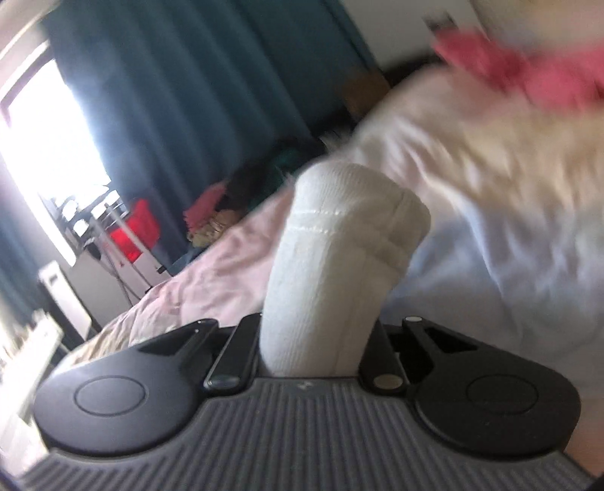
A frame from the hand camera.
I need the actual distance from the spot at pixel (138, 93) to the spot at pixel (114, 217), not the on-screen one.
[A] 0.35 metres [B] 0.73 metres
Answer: [B] 0.73 metres
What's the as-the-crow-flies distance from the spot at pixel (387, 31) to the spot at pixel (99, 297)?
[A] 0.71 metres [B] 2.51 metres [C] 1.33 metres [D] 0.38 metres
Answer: [B] 2.51 metres
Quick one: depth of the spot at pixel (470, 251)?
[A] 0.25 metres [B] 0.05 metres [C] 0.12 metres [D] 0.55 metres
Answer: [A] 0.25 metres
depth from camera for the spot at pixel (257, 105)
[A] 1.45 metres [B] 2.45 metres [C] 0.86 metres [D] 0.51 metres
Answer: [A] 1.45 metres
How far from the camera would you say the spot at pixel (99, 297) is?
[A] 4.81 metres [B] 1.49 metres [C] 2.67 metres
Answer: [B] 1.49 metres
